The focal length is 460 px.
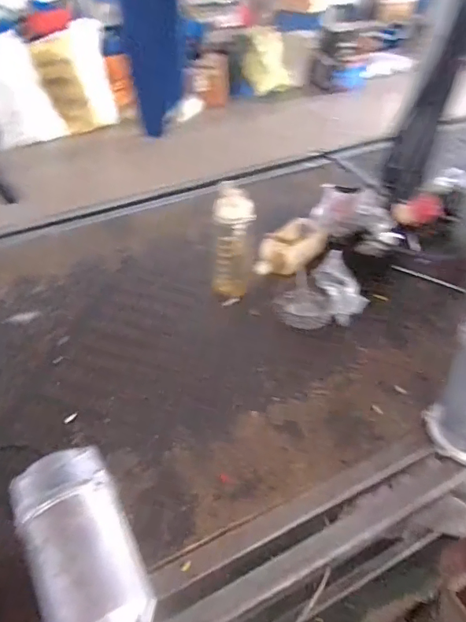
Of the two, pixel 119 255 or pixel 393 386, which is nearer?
pixel 393 386

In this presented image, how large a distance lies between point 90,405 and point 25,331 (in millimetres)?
250

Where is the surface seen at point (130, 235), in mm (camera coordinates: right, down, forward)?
(-280, -207, 1249)

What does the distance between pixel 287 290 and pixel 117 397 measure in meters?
0.46

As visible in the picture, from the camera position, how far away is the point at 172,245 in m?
1.27

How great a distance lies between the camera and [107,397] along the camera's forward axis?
34.23 inches

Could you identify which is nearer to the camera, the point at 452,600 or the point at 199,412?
the point at 452,600

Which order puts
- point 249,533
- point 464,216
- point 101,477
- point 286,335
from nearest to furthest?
point 101,477, point 249,533, point 286,335, point 464,216

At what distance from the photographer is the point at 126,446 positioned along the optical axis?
79.2 centimetres

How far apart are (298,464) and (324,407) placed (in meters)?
0.12

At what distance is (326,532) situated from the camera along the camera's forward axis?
708 mm

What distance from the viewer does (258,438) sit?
2.637 feet

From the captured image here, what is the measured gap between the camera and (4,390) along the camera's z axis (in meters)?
0.87

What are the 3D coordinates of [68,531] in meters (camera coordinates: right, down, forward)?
(-0.206, 0.276, 0.576)

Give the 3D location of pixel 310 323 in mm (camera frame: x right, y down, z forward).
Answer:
(172, 27, 1019)

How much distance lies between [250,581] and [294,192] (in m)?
1.07

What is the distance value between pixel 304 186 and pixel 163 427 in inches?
35.36

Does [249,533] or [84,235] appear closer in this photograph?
[249,533]

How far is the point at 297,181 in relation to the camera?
139.5cm

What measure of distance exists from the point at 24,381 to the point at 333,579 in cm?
97.3

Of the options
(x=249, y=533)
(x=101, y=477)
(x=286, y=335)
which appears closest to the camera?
(x=101, y=477)

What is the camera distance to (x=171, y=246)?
49.92 inches

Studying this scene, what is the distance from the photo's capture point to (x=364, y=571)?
1262 mm
